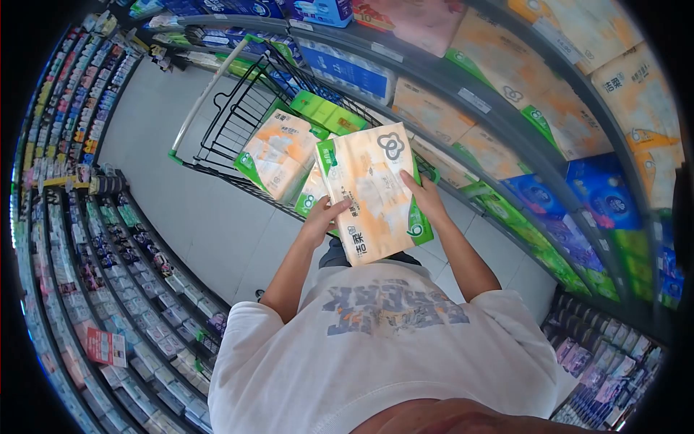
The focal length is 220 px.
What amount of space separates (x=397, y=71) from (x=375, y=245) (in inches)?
21.05

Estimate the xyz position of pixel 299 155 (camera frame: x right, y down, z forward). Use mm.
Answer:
(-166, -203, 667)

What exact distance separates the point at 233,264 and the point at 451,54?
6.016 feet

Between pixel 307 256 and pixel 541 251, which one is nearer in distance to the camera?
pixel 307 256

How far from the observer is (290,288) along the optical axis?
0.40 meters

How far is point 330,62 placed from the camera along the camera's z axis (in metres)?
0.71

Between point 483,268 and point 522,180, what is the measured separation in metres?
0.58

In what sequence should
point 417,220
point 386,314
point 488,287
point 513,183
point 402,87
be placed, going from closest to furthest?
point 386,314 → point 488,287 → point 417,220 → point 402,87 → point 513,183

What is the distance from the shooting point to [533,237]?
3.386ft

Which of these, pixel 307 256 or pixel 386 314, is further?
pixel 307 256

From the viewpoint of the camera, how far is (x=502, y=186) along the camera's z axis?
2.821 ft

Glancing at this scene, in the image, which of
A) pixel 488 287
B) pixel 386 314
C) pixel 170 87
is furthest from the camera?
pixel 170 87

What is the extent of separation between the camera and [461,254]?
0.41 m

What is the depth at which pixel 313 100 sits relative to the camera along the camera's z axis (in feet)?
2.46

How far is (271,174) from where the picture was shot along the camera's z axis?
2.255 feet

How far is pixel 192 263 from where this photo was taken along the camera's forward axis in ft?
5.20

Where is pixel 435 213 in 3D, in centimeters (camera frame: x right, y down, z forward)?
(16.7, -1.1, 42.6)

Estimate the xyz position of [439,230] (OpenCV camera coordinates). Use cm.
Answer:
(17.6, 2.2, 42.8)

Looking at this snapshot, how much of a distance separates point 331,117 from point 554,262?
5.533 ft

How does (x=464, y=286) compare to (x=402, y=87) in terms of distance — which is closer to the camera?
(x=464, y=286)

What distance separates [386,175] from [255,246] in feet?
4.49

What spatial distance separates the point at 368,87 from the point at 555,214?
948 millimetres

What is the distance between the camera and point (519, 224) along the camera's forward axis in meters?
1.05
